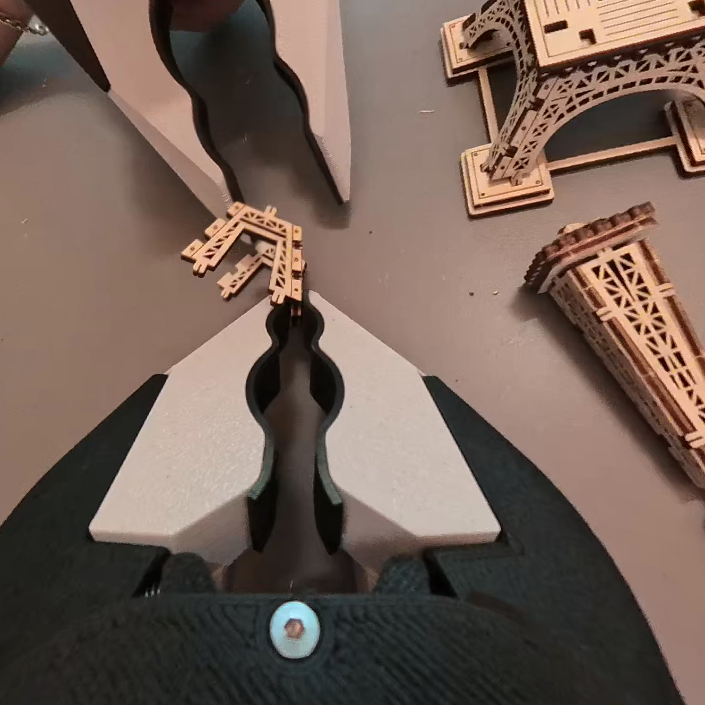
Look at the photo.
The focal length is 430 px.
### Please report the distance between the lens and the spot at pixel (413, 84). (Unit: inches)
6.7 inches

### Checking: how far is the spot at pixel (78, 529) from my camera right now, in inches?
2.4 inches

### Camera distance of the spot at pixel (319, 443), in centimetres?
7.9 centimetres

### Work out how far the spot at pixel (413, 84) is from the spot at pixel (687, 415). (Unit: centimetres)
14.4 centimetres

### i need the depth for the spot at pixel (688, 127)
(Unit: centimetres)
13.7 centimetres

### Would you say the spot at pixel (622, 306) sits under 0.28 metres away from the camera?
yep

